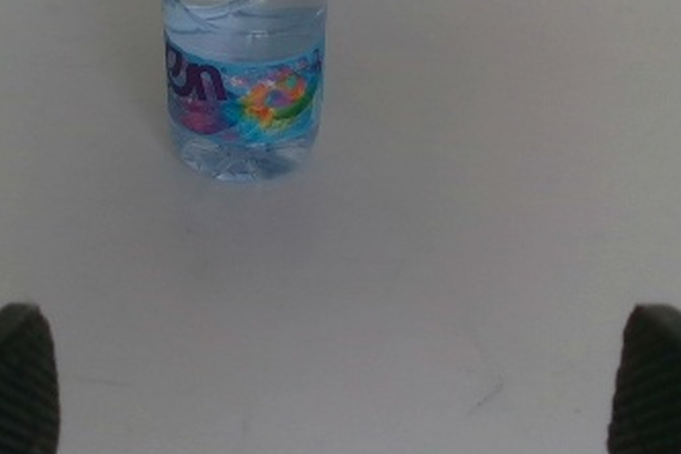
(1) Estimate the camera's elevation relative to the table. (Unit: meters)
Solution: 0.227 m
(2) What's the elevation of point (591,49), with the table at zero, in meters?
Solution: 0.000 m
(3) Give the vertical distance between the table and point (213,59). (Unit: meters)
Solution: 0.061 m
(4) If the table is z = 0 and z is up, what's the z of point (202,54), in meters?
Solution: 0.062 m
